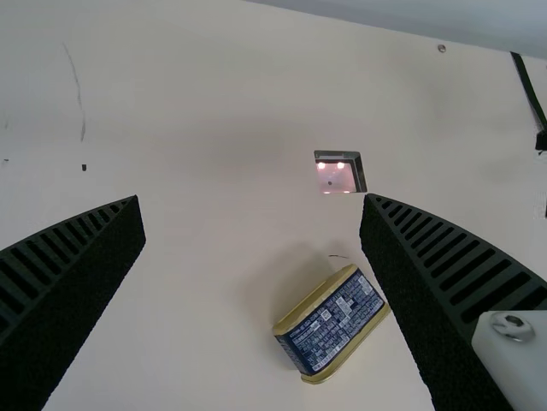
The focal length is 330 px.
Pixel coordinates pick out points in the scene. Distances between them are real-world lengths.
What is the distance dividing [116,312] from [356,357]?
228 millimetres

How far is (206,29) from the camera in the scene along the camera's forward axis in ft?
1.232

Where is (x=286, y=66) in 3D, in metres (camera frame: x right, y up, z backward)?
(0.016, 0.161, -0.401)

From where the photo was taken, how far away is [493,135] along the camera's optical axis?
1.658 ft

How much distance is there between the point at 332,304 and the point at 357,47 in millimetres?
348

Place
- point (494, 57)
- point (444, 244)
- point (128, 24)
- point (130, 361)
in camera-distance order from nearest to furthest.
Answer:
1. point (444, 244)
2. point (130, 361)
3. point (128, 24)
4. point (494, 57)

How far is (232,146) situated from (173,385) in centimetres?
22.4

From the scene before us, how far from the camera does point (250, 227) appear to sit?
0.330m

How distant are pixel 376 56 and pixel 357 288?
1.088ft

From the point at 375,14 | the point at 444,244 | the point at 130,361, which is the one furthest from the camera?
the point at 375,14

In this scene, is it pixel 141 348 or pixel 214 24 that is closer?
pixel 141 348

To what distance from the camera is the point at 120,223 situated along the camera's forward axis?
0.354 ft

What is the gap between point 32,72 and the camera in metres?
0.299

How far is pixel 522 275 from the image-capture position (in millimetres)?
75

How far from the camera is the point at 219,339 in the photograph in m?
0.291

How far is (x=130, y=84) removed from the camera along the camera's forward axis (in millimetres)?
328

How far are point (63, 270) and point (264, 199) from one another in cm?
26.8

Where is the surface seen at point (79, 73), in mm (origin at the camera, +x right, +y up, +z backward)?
(-185, 120, -313)

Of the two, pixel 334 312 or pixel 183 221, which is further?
pixel 183 221

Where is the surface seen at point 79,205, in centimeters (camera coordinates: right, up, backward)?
(-16.7, -0.4, -28.3)

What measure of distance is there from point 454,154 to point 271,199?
0.287 m

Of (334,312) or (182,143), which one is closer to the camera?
(334,312)

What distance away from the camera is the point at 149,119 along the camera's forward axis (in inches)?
12.79
